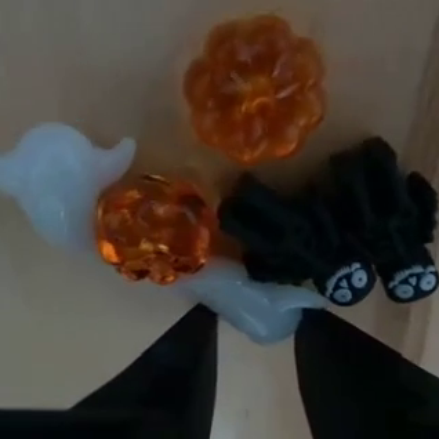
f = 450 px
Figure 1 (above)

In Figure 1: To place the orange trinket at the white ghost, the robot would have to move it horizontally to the left in the image.
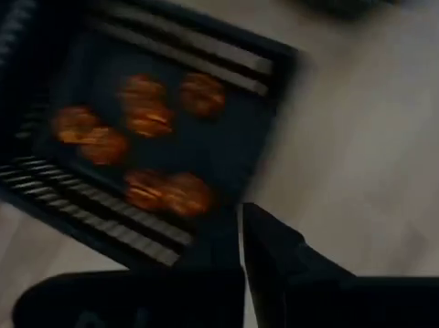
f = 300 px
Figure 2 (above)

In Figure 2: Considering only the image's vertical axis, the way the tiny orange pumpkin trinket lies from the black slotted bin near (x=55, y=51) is down.
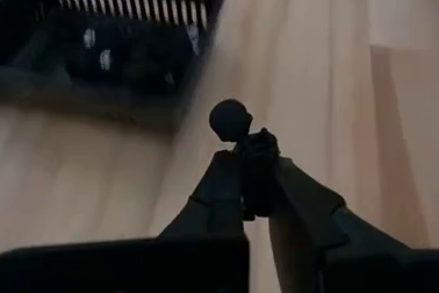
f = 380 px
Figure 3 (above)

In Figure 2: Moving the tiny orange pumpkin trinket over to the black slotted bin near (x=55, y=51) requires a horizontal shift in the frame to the left.
